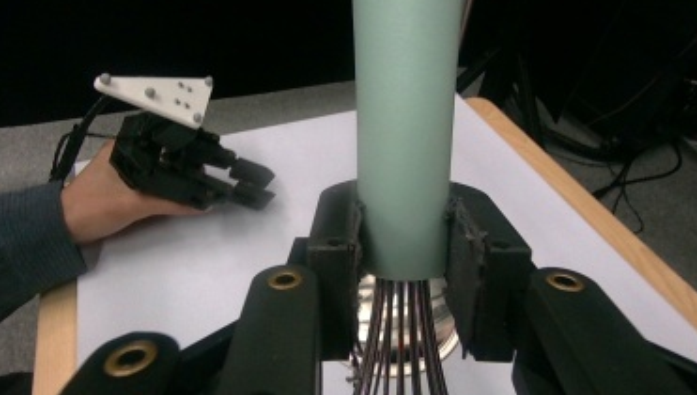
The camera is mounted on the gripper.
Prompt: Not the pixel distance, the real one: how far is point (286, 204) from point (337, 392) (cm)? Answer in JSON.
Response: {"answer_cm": 19.8}

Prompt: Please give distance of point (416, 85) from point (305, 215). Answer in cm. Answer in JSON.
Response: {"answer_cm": 34.9}

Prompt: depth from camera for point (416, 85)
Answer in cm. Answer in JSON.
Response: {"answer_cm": 8.6}

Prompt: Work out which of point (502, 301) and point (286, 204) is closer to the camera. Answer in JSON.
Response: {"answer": "point (502, 301)"}

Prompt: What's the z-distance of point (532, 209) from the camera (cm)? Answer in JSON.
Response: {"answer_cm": 44.9}

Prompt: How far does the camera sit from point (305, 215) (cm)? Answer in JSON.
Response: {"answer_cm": 42.7}

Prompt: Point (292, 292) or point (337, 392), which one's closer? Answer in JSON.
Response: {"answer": "point (292, 292)"}

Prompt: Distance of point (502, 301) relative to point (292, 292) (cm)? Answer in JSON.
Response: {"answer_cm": 3.9}

